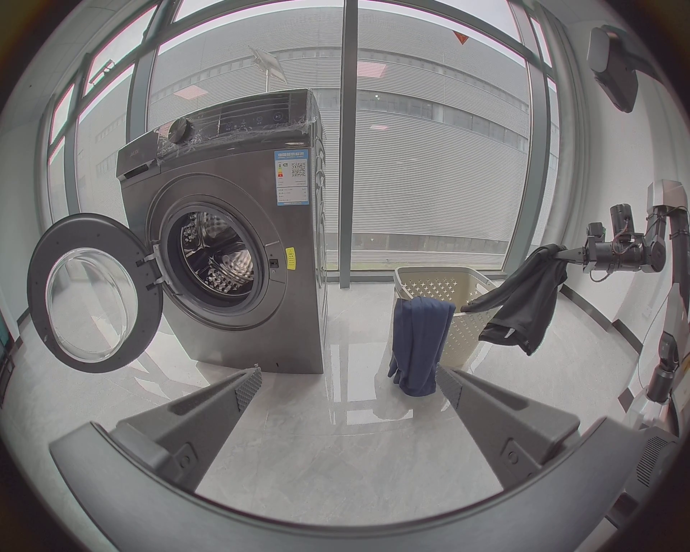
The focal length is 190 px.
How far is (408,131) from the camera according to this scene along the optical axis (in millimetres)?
923

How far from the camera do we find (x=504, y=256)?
4.549 feet

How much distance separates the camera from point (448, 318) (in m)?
0.46

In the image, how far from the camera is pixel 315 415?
0.52 metres

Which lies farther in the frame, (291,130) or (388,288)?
(388,288)

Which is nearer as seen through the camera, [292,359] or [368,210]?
[292,359]

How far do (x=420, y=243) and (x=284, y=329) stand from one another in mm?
1122

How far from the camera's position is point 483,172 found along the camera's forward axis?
104.1 cm

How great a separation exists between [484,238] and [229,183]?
1.68 m

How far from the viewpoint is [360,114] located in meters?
0.87

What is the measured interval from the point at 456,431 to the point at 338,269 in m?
1.11

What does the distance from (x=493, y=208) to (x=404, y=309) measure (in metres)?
1.36

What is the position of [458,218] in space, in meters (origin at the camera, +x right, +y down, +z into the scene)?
(0.832, -0.416, 1.210)

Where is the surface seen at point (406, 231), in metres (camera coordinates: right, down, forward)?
(0.425, -0.301, 1.239)

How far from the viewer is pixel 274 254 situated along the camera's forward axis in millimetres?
424

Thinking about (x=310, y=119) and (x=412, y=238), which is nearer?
(x=310, y=119)

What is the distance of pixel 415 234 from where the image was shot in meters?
1.25
